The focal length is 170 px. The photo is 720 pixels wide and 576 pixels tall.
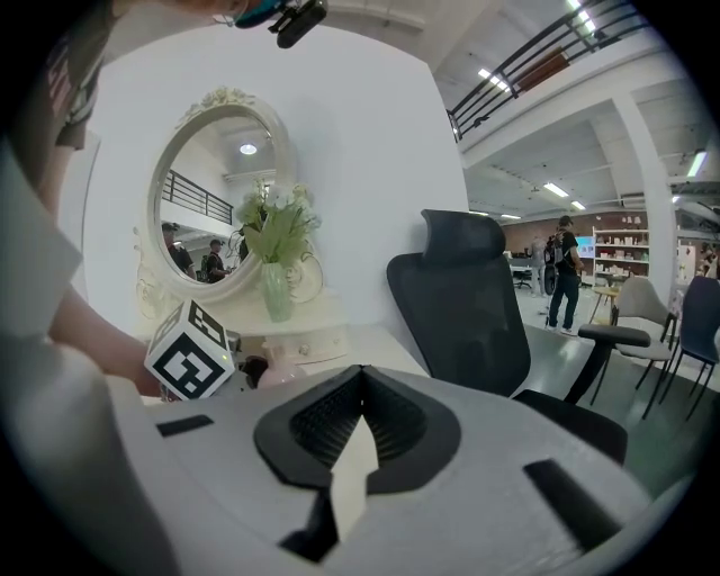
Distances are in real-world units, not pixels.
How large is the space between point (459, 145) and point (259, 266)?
3.531 metres

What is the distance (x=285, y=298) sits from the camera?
13.45 inches

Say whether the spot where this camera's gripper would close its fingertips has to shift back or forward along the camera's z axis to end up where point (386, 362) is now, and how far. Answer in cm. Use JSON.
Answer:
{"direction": "forward", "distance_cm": 21.7}

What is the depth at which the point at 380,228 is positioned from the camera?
499mm

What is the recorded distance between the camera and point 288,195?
0.891 feet

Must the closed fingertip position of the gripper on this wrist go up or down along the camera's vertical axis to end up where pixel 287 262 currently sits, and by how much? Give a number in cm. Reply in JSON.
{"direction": "up", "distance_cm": 10.2}

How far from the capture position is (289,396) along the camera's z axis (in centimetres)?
6.6

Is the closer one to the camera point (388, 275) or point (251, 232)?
point (251, 232)

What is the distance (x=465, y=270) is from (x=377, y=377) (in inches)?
18.82

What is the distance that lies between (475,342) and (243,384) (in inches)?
20.66

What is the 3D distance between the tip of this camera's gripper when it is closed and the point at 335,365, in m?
0.253

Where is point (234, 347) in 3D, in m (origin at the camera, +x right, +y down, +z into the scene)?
(-0.158, 0.078, 0.174)

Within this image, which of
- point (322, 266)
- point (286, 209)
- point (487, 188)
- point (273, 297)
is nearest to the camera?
point (286, 209)

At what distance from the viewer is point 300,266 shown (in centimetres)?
41.7

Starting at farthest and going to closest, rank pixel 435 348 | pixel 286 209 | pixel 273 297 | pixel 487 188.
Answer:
pixel 487 188, pixel 435 348, pixel 273 297, pixel 286 209

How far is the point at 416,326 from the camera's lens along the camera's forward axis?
39.5 cm

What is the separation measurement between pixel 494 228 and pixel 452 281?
250 millimetres

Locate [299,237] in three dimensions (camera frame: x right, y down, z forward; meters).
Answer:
(-0.135, -0.100, 0.347)

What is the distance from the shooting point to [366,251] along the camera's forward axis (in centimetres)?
49.7

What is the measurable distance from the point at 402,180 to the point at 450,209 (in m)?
0.216

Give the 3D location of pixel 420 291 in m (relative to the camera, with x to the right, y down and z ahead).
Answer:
(0.147, 0.020, 0.417)

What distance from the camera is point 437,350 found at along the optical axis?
0.389 meters

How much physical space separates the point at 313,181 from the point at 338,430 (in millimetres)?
518

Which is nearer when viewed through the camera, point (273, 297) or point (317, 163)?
point (273, 297)

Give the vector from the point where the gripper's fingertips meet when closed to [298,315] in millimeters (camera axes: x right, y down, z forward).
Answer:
(-138, 19, 264)

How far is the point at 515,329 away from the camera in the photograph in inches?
18.01

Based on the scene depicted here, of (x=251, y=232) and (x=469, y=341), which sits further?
(x=469, y=341)
